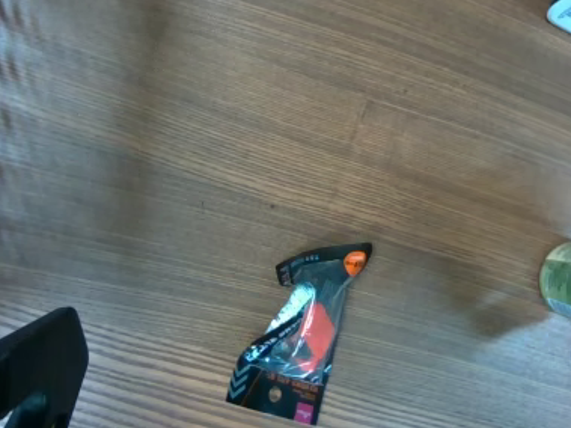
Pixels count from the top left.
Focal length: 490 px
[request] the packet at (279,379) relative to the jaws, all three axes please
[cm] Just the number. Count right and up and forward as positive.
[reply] (-3.8, -22.7, 17.8)
